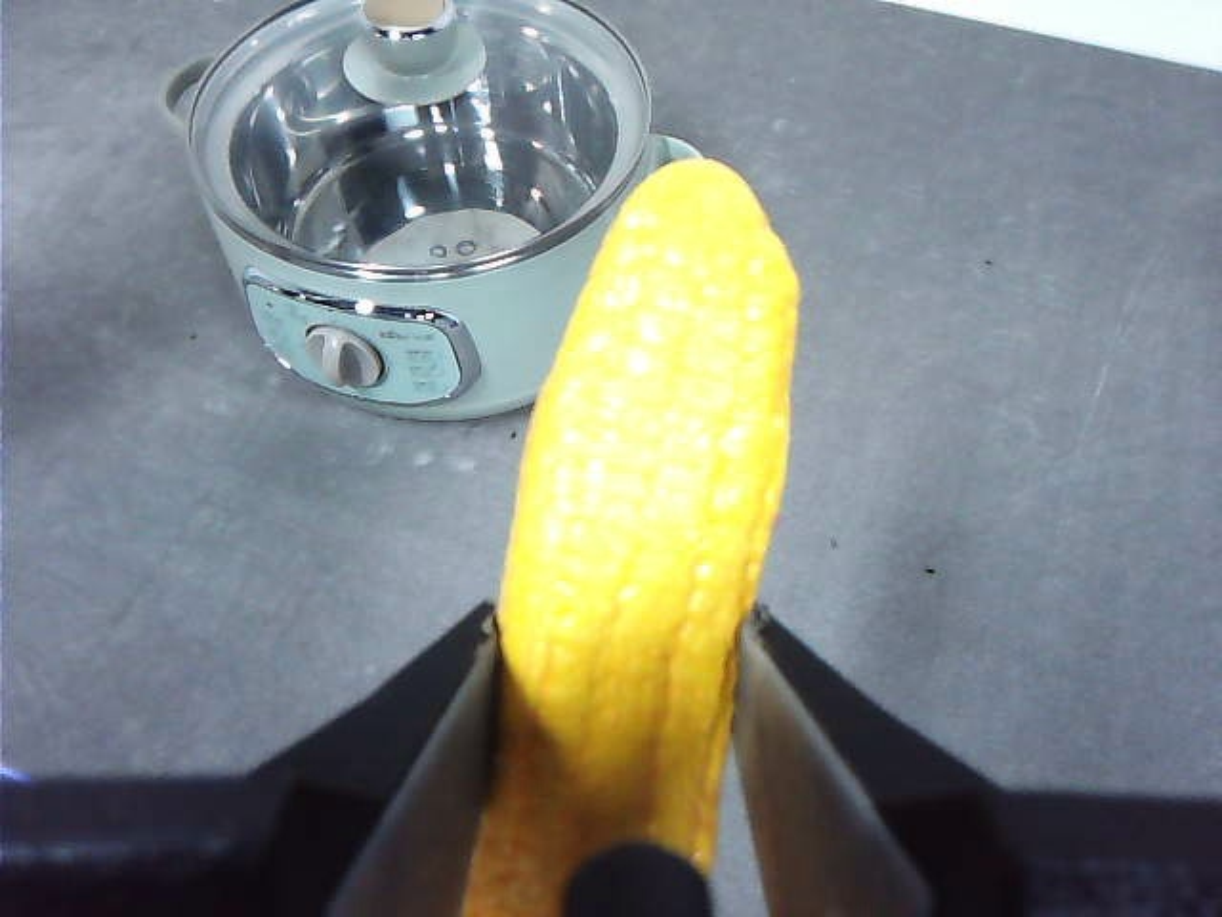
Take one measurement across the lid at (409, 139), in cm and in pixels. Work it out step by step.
True size ≈ 23.3 cm
Edge pixels: (191, 139), (644, 139)
Size in pixels = 644 - 191 = 453 px
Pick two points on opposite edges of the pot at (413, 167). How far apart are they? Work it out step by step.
True size ≈ 23.9 cm
Edge pixels: (247, 298), (642, 70)
Size in pixels = sqrt((642 - 247)^2 + (298 - 70)^2) = 456 px
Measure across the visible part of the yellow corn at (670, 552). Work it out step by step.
True size ≈ 3.3 cm
Edge pixels: (514, 525), (760, 568)
Size in pixels = sqrt((760 - 514)^2 + (568 - 525)^2) = 250 px
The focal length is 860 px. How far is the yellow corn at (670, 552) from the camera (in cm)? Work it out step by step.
Depth = focal length * true size / size in pixels = 860 * 3.3 / 250 = 11.4 cm
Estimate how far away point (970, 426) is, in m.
0.521
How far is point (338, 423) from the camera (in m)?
0.511
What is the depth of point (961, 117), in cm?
67.1
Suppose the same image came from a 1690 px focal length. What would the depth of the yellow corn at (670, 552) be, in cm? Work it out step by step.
Depth = focal length * true size / size in pixels = 1690 * 3.3 / 250 = 22.3 cm
